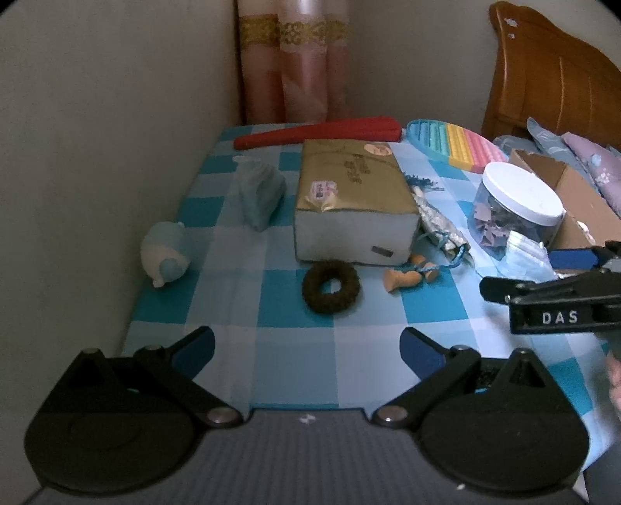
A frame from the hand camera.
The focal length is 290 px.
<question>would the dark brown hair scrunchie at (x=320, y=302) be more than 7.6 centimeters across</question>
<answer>no</answer>
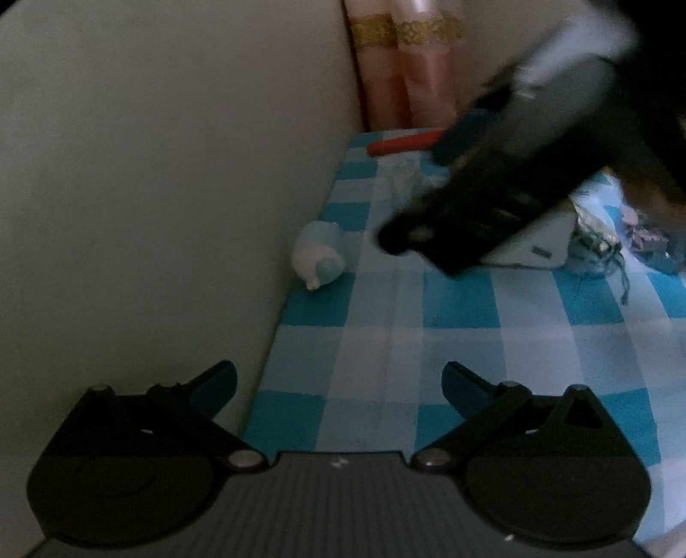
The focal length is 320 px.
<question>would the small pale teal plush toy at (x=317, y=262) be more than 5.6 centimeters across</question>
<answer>no</answer>
